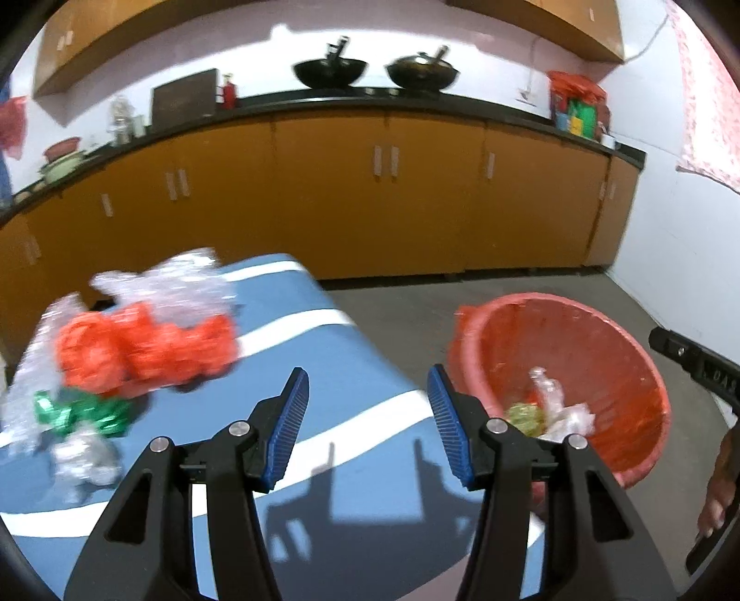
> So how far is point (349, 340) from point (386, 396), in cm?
It comes to 7.2 centimetres.
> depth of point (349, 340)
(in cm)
Maybe 27.0 centimetres.
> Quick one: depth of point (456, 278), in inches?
Depth: 50.6 inches.
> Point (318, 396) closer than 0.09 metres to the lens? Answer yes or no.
no
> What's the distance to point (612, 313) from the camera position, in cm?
Roughly 107.0 centimetres from the viewpoint.
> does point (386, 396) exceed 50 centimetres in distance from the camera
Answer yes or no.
no
